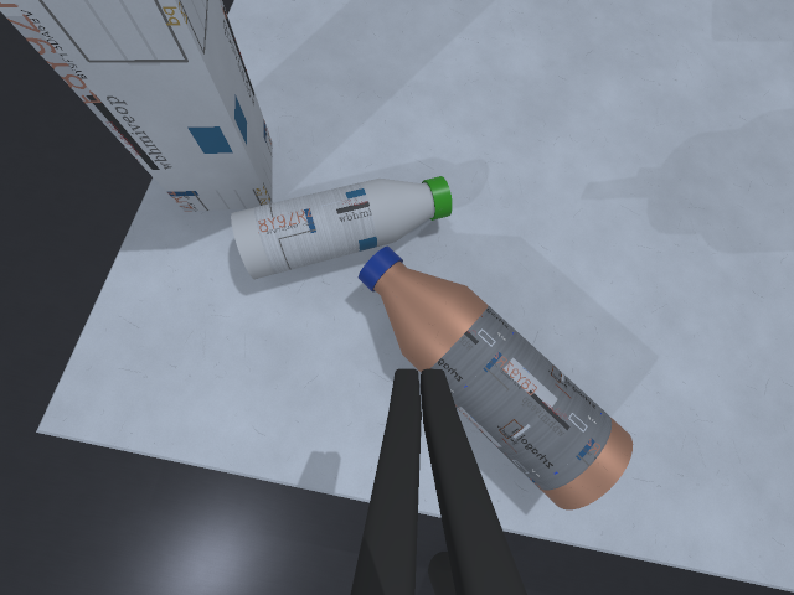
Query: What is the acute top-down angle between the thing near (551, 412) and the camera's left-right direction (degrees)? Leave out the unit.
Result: 44
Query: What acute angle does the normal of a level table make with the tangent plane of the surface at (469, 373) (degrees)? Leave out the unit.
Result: 58
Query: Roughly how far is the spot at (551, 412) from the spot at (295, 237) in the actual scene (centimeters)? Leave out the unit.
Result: 19
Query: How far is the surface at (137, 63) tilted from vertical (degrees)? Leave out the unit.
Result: 0
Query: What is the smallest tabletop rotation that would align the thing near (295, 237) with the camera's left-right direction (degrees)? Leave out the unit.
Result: 18
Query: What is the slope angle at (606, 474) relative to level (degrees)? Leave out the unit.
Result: 10
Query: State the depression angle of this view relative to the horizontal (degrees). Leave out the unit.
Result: 73
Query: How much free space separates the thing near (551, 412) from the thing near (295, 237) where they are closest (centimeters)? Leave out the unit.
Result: 1
